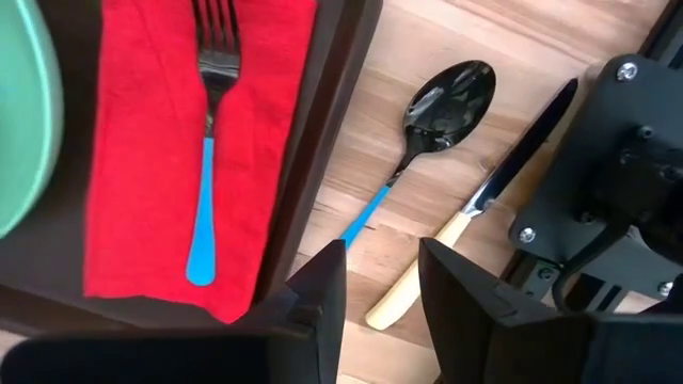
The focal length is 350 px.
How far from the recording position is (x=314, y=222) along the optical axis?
0.247 meters

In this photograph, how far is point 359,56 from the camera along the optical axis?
20.1 centimetres

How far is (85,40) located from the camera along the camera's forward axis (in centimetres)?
21.3

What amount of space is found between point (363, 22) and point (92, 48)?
0.171 metres

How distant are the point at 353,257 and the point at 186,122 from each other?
5.76 inches

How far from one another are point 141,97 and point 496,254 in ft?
0.859

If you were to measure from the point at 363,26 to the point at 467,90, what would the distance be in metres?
0.074

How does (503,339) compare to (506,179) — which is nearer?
(503,339)

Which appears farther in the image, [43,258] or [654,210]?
[43,258]

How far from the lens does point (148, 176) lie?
0.227m

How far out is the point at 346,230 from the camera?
0.810 ft

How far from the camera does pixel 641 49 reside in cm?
20.5

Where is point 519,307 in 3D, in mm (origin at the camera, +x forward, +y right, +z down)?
(62, 31, 21)

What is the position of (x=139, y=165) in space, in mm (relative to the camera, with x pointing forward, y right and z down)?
(226, -138, -18)

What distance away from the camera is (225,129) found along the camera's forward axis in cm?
21.9

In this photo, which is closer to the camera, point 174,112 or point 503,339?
point 503,339

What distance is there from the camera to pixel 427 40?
0.208 meters
